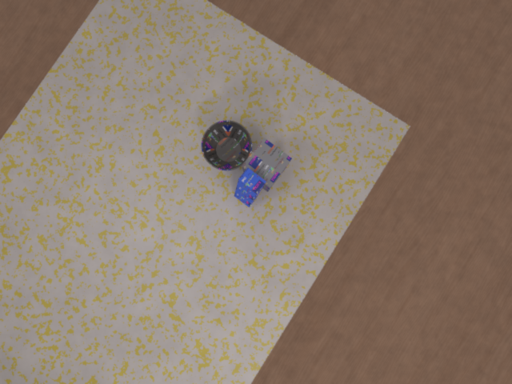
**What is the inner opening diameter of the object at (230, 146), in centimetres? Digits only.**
10

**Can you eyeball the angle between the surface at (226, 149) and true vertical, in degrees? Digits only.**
90

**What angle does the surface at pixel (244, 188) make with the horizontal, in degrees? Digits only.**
78

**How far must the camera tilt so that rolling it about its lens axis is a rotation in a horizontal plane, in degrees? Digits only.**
4

